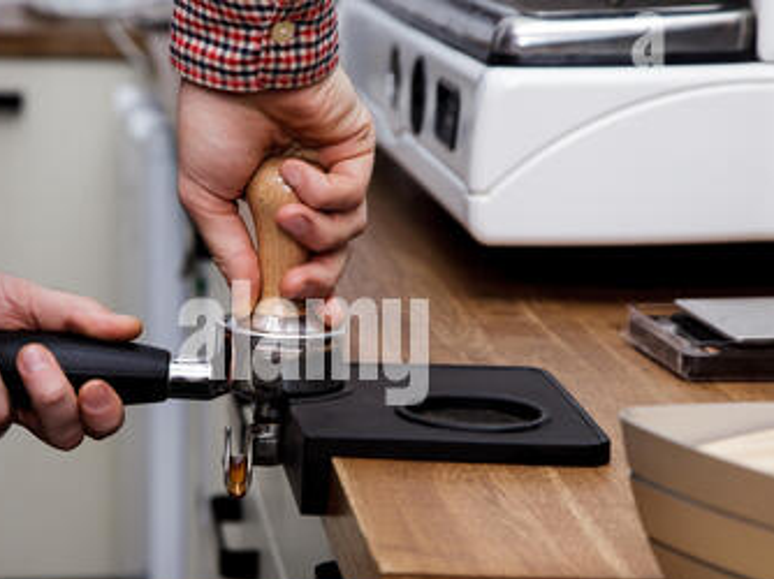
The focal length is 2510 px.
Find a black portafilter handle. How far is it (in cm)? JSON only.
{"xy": [84, 364], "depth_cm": 129.7}
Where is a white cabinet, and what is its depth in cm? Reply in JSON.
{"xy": [70, 248], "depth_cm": 306.9}
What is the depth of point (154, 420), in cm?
278.1
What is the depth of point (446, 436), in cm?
121.5
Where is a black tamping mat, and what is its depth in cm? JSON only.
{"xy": [439, 424], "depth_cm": 123.1}
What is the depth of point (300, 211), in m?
1.297
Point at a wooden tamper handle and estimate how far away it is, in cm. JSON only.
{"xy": [274, 244], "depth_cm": 130.6}
